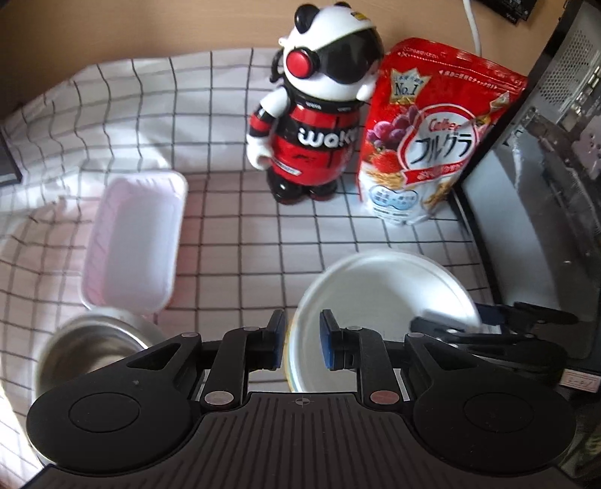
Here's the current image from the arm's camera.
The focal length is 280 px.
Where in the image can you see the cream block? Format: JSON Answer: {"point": null}
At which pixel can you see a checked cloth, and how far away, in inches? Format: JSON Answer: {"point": [210, 124], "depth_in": 12.5}
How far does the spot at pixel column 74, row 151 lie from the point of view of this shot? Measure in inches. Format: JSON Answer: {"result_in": 10.9}
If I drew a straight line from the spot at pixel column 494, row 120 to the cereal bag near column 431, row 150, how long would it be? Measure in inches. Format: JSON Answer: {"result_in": 5.0}
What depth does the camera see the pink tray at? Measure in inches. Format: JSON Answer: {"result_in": 11.8}
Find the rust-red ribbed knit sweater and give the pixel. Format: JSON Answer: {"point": null}
